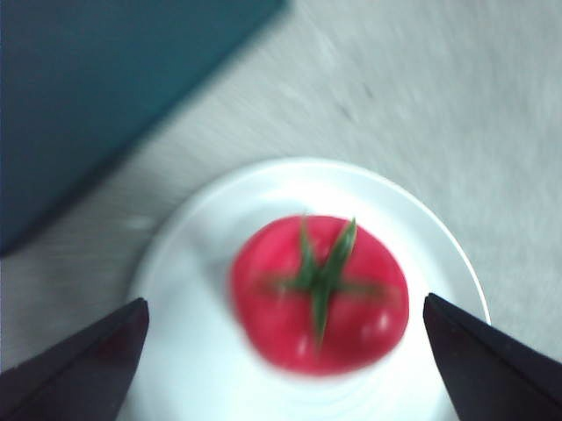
Q: Operator question: is the tray located at [97, 97] on the right of the gripper? (Y/N)
A: N
Q: Using the camera on the wrist, should the hand be nudged up or down to point right at the tray located at [97, 97]?
A: Head up to aim at the tray located at [97, 97].
Q: Is the gripper's aim off the tomato located at [321, 295] by no more than 5cm? (Y/N)
A: Y
Q: would 8cm of forward travel leave the gripper short of the tray located at [97, 97]
(Y/N)
A: Y
